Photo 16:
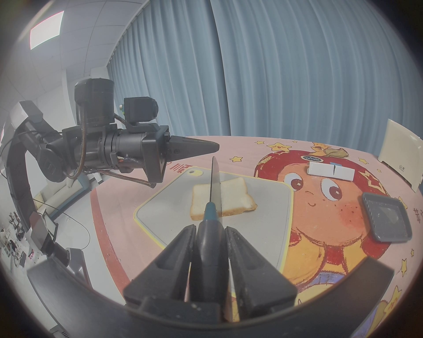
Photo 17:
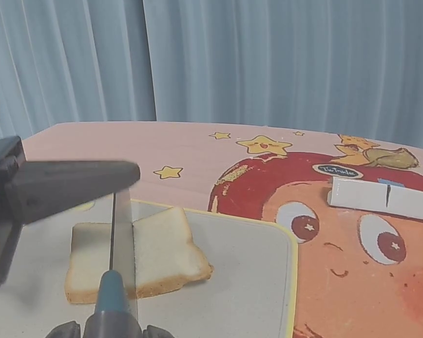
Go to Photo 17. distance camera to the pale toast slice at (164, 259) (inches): 6.7
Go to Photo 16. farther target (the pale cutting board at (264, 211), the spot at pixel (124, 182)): spot at pixel (124, 182)
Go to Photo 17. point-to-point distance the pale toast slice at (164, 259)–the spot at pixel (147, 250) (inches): 0.6
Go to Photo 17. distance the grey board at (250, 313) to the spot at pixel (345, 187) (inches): 6.7
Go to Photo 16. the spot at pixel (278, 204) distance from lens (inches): 6.4
